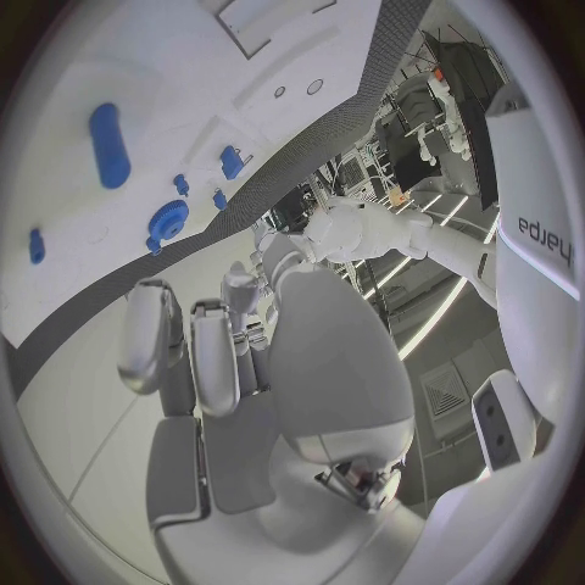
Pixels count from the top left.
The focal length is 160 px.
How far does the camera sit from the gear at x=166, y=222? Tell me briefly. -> About 17.8 cm from the camera.
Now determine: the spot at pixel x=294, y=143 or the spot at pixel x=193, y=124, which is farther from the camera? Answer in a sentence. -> The spot at pixel x=294, y=143 is the more distant one.
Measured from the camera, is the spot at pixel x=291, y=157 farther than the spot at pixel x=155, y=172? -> yes
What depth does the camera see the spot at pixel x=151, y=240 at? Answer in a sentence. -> It's about 19.2 cm away.
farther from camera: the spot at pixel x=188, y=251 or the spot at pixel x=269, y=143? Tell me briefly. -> The spot at pixel x=188, y=251.
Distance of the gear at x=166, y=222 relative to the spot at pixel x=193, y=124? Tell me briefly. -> Estimated: 12.0 cm.
